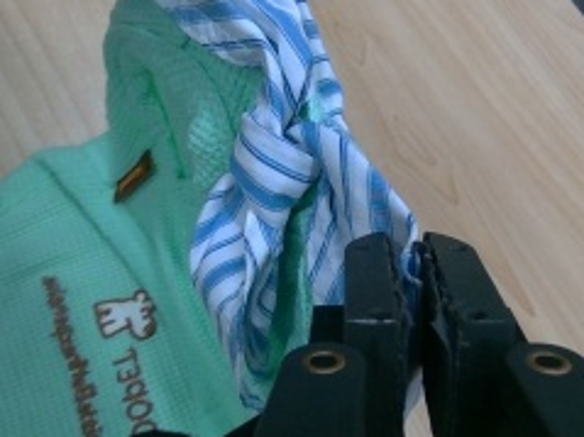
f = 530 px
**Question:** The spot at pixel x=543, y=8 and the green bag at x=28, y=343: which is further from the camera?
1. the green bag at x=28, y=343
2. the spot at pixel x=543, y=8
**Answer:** 2.

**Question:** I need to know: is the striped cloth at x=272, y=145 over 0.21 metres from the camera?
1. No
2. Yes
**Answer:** 1.

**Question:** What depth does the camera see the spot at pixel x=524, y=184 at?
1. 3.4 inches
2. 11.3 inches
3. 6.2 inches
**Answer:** 2.

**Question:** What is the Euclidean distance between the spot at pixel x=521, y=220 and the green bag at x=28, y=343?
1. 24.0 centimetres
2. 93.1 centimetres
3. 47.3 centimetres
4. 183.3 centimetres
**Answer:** 1.

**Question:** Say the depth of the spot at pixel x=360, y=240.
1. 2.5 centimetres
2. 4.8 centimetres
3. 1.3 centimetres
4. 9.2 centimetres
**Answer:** 4.

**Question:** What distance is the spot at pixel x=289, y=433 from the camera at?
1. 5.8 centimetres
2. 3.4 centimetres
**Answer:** 1.

